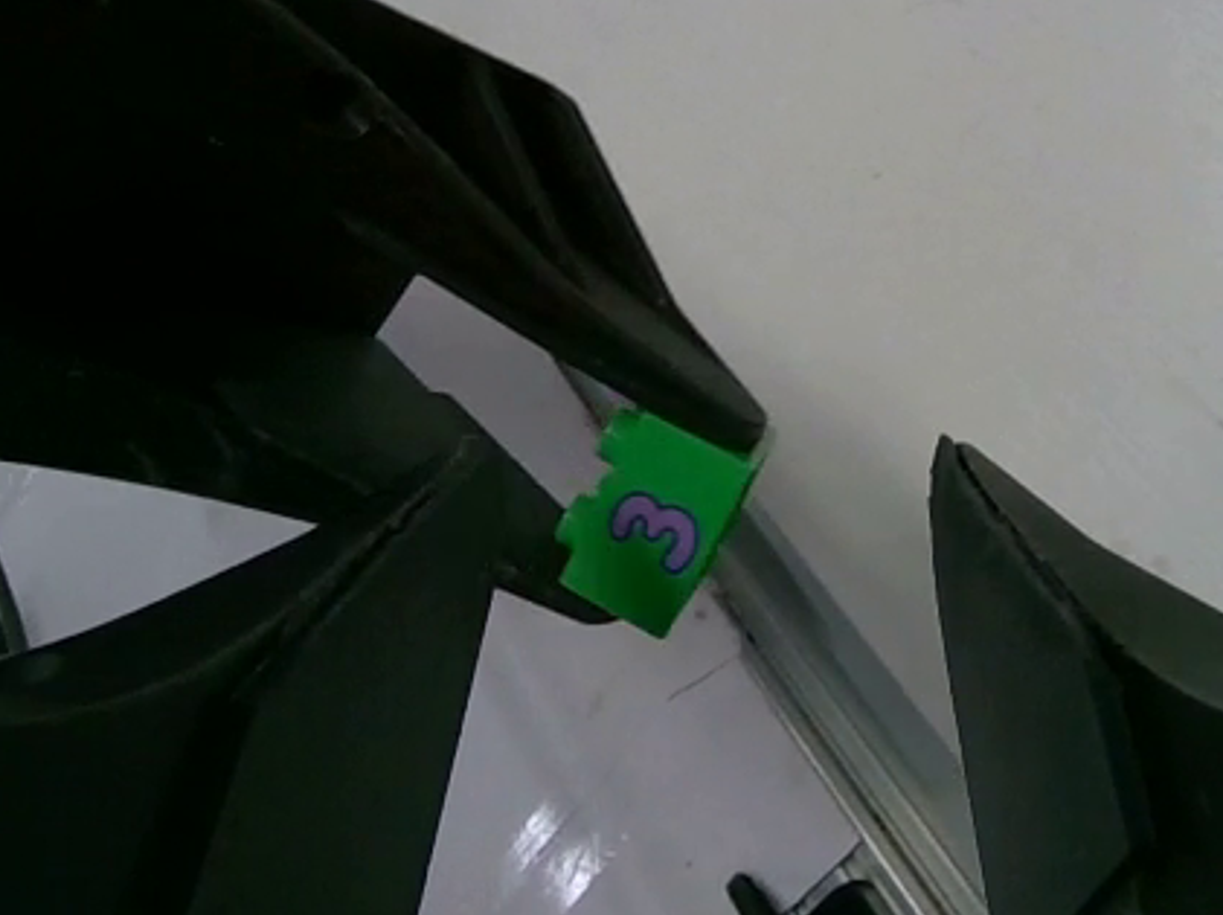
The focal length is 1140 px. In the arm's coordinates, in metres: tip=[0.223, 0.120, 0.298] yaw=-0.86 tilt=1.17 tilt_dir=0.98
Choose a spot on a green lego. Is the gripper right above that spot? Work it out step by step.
Green lego: pixel (643, 533)
Spot straight below the gripper: (1198, 531)
Gap right in the picture ~ -0.028 m
Gap up in the picture ~ -0.008 m
Picture right, in the arm's axes = (cos(yaw), sin(yaw)) = (cos(-0.86), sin(-0.86)) = (0.652, -0.758)
Picture up, in the arm's axes = (-sin(yaw), cos(yaw)) = (0.758, 0.652)
Move = gap right * picture right + gap up * picture up = -0.028 * (0.652, -0.758) + (-0.008) * (0.758, 0.652) = (-0.024, 0.016) m
Goal = tip + move = (0.223, 0.120) + (-0.024, 0.016) = (0.199, 0.136) m
Length of the move = sqrt((-0.024)**2 + 0.016**2) = 0.029 m
Lined up (within 0.02 m)? 0.029 >= 0.02, so no
